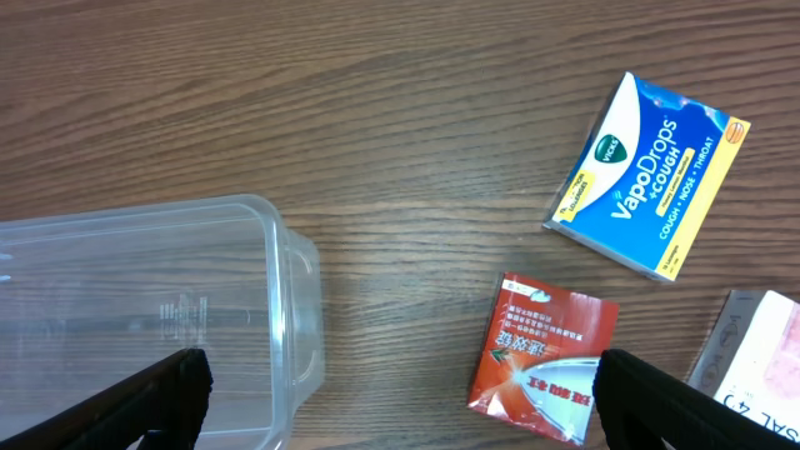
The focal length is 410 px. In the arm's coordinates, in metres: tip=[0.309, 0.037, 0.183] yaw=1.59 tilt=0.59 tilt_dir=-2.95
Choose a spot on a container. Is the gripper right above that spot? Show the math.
Container: pixel (134, 283)
Going straight down, the gripper lands at: (427, 314)
Offset right in the image ≈ -0.232 m
Offset up in the image ≈ 0.019 m
Image right, in the arm's axes = (cos(yaw), sin(yaw)) = (cos(1.59), sin(1.59)) = (-0.019, 1.000)
Image up, in the arm's axes = (-sin(yaw), cos(yaw)) = (-1.000, -0.019)
Move = offset right × image right + offset up × image up = -0.232 × (-0.019, 1.000) + 0.019 × (-1.000, -0.019) = (-0.015, -0.232) m
New position = tip + move = (0.309, 0.037) + (-0.015, -0.232) = (0.294, -0.195) m
Length of the move = √((-0.015)² + (-0.232)²) = 0.232 m
Lined up (within 0.02 m)? 0.232 ≥ 0.02, so no
